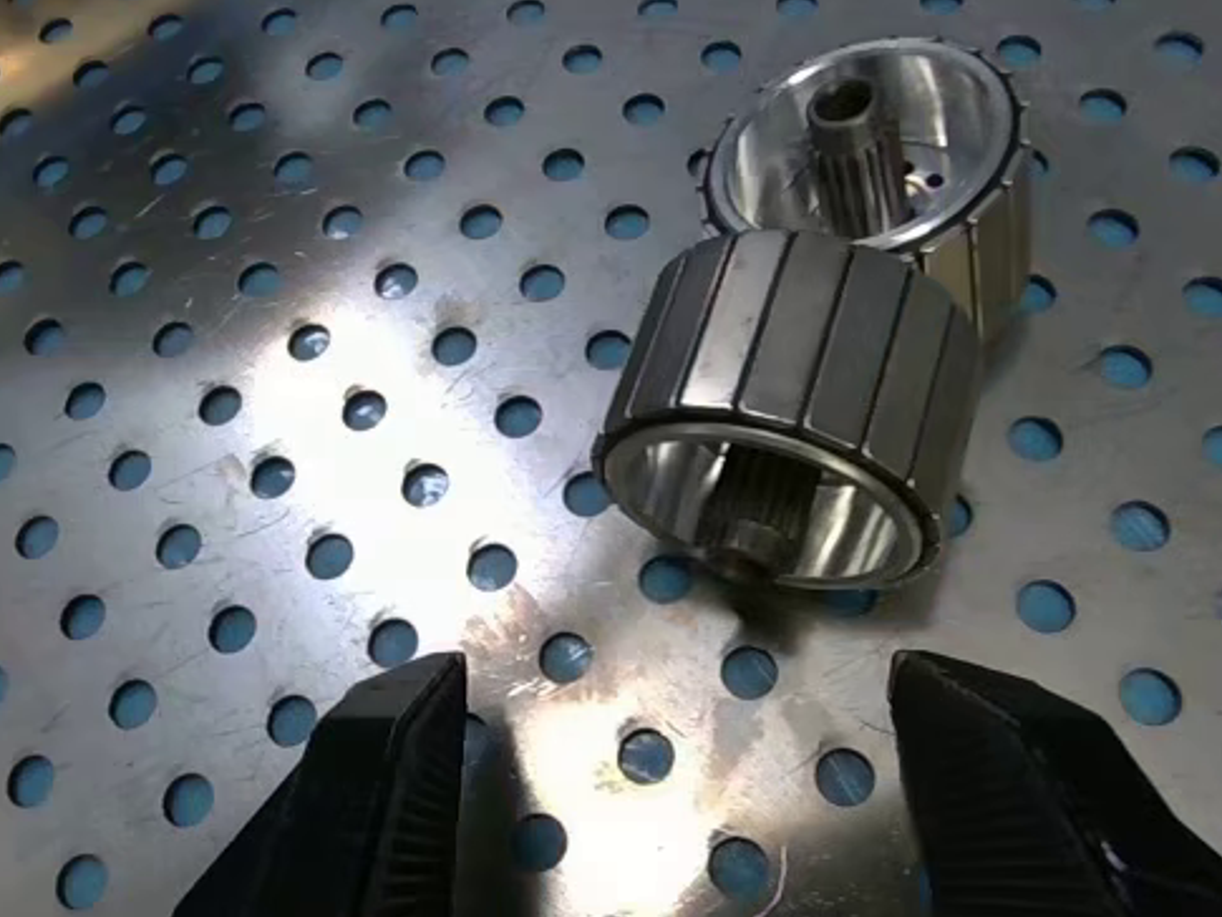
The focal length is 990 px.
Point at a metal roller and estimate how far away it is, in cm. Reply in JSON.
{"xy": [792, 409], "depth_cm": 8.4}
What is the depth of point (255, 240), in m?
0.142
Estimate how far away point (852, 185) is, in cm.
10.3
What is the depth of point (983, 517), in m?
0.110
